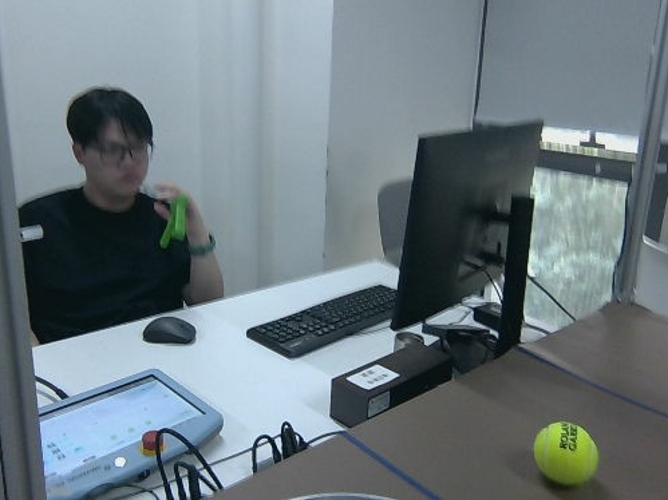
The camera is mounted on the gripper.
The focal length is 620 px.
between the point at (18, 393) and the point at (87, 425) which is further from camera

The point at (87, 425).

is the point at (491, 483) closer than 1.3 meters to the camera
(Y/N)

Y.

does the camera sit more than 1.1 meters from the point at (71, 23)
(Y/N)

Y.

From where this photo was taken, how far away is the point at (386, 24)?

2.46 meters.

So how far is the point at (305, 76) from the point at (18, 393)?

2.08 meters.

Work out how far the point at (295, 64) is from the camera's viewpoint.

2.42 meters.

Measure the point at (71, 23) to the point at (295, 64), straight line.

0.85 meters.

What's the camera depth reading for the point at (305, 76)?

2.40 meters.

